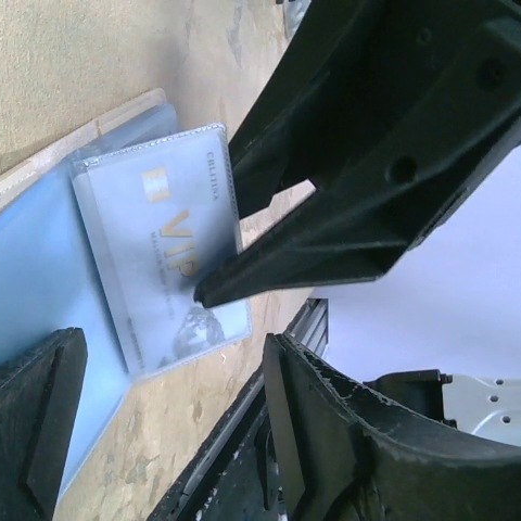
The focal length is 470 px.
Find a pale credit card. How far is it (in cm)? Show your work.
Position in the image: (153, 189)
Edge pixels: (99, 272), (239, 233)
Span in pixels = √((239 - 99)² + (272 - 233)²) = 145 px
Real span ≈ 5.2 cm
Distance = focal length · real span / span in pixels = 470 · 5.2 / 145 = 16.9 cm
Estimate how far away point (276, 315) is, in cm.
44.6
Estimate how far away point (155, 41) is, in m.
0.215
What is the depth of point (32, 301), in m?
0.135
